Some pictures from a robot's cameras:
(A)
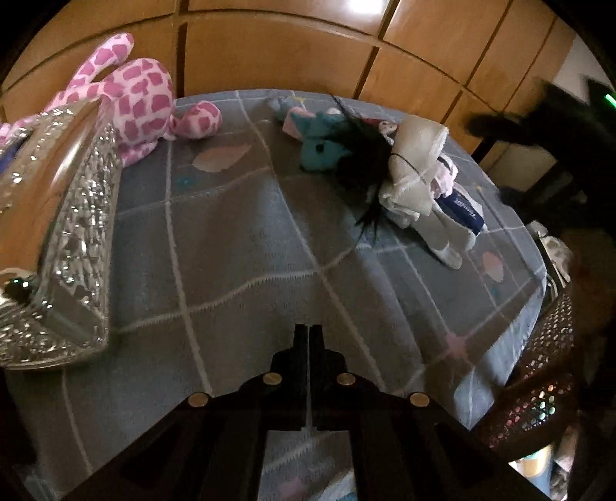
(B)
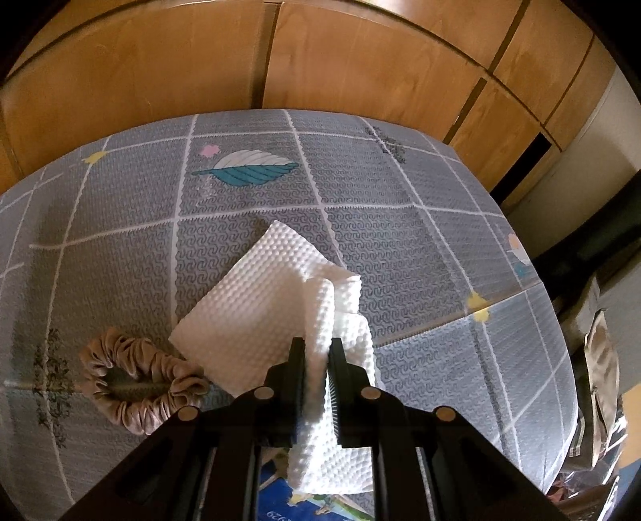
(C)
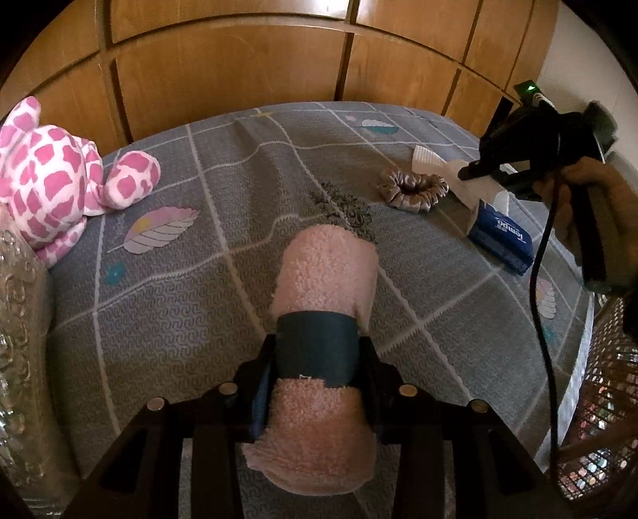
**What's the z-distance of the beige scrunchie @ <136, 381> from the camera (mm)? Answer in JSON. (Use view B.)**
{"result_mm": 91}

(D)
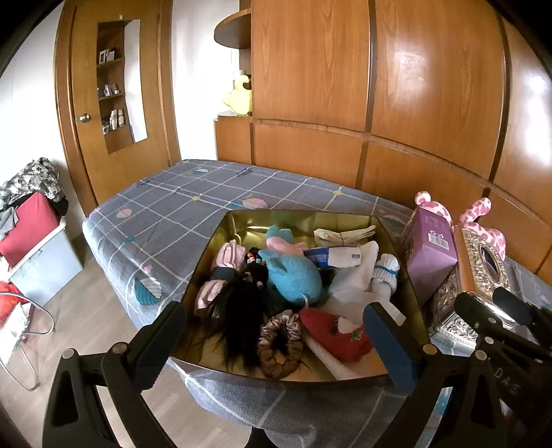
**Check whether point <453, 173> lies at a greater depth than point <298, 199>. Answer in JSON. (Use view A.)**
{"result": true}

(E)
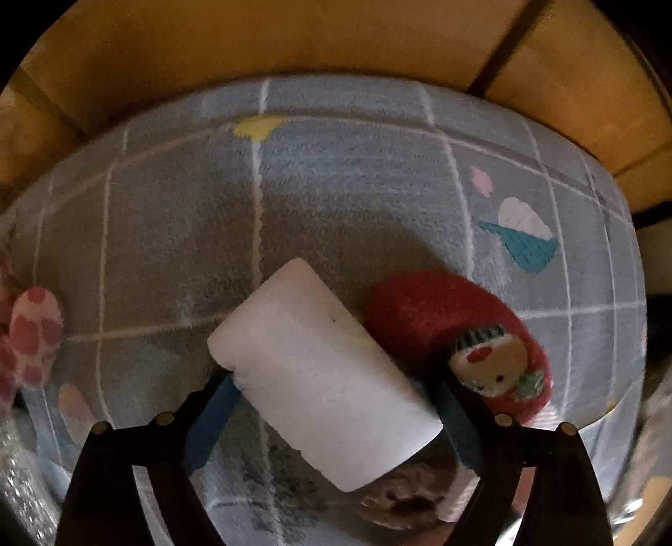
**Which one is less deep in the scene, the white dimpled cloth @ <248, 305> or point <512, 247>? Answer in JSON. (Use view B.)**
{"result": "white dimpled cloth @ <248, 305>"}

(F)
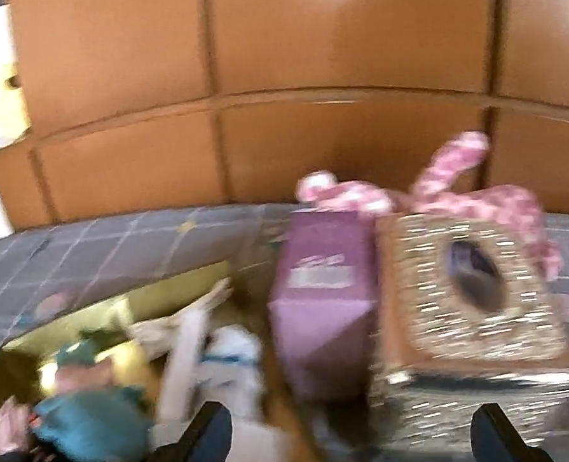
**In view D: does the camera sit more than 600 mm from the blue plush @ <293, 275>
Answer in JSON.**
{"result": false}

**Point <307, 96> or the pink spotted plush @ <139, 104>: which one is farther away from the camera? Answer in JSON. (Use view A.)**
{"result": "point <307, 96>"}

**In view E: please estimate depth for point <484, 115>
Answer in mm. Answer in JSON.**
{"result_mm": 136}

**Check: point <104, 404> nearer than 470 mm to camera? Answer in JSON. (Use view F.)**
{"result": true}

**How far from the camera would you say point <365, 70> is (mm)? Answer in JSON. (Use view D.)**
{"result_mm": 369}

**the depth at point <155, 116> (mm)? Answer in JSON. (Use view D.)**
{"result_mm": 1353}

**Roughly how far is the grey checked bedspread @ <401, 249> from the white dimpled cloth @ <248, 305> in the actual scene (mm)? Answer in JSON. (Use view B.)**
{"result_mm": 117}

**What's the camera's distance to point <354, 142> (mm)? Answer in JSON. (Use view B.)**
{"result_mm": 237}

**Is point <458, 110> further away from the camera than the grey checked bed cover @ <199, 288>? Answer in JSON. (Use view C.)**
{"result": true}

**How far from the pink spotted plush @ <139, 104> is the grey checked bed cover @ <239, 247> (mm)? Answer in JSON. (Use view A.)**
{"result_mm": 152}

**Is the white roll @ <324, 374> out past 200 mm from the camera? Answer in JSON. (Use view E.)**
{"result": false}

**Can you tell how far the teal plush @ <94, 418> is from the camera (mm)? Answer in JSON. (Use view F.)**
{"result_mm": 214}

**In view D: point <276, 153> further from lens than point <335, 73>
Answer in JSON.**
{"result": true}

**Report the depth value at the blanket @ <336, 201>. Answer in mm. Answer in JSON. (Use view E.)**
{"result_mm": 120}

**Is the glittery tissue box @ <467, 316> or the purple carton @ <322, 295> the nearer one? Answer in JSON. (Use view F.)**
{"result": "glittery tissue box"}

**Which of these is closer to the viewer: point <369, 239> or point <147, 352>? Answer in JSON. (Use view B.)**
{"result": "point <147, 352>"}

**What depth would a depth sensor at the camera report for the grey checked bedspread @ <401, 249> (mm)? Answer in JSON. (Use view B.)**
{"result_mm": 177}

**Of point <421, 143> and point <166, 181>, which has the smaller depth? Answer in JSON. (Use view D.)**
{"result": "point <421, 143>"}

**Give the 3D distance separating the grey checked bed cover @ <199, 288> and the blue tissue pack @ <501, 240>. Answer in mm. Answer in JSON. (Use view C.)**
{"result_mm": 241}

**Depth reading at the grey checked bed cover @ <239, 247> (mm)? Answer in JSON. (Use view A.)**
{"result_mm": 166}

